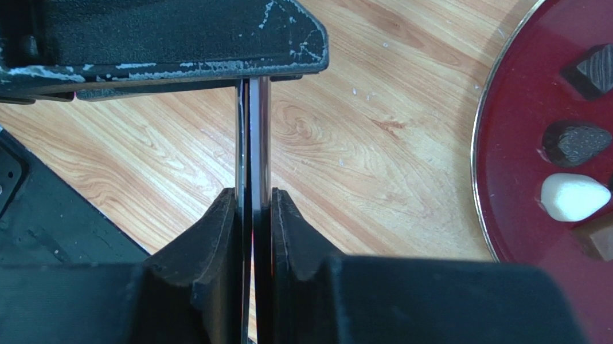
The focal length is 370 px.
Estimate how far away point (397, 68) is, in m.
0.271
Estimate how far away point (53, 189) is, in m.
0.351
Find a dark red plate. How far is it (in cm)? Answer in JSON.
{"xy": [574, 20], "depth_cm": 23.7}
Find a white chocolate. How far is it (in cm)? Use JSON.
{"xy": [574, 195], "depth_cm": 22.5}
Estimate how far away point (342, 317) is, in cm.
3.2
